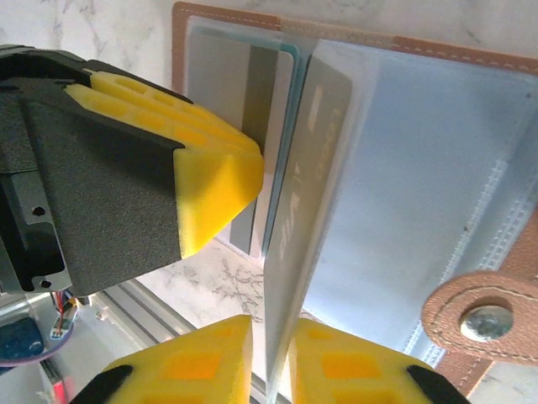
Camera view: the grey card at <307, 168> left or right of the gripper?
Right
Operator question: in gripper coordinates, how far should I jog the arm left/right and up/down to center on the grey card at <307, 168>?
Right by 1.2 centimeters / up by 3.7 centimeters
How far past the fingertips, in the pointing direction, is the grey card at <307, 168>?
About 3.5 centimeters
